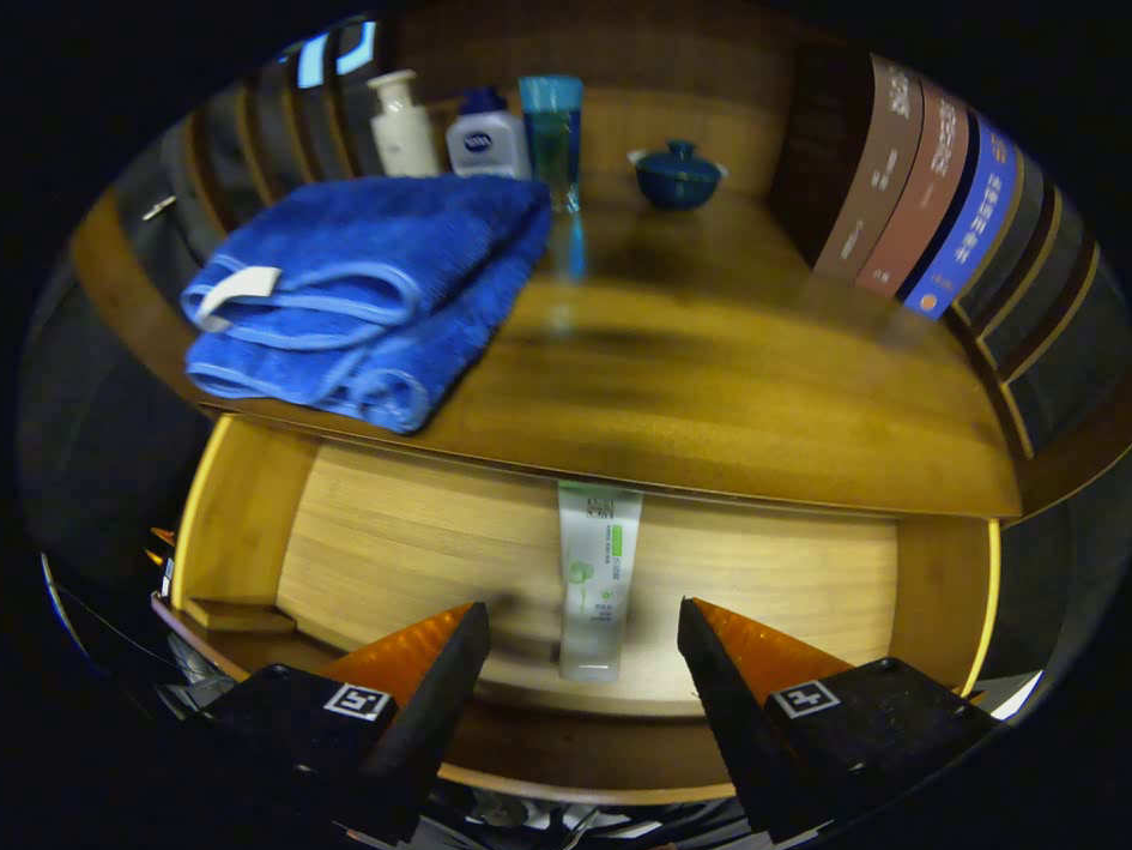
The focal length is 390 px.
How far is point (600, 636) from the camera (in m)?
0.187
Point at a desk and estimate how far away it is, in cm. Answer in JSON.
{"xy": [722, 408], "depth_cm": 15.8}
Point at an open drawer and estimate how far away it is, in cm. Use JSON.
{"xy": [387, 541], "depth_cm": 21.8}
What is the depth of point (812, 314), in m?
0.190
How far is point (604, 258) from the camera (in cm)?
21.4
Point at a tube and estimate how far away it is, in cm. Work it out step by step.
Position in the image: (595, 577)
Edges: (561, 579), (631, 587)
Size in the image = √((631 − 561)² + (587 − 579)²) = 70 px
Actual size ≈ 3.7 cm
Depth = focal length × actual size ÷ size in the image = 390 × 3.7 ÷ 70 = 20.6 cm
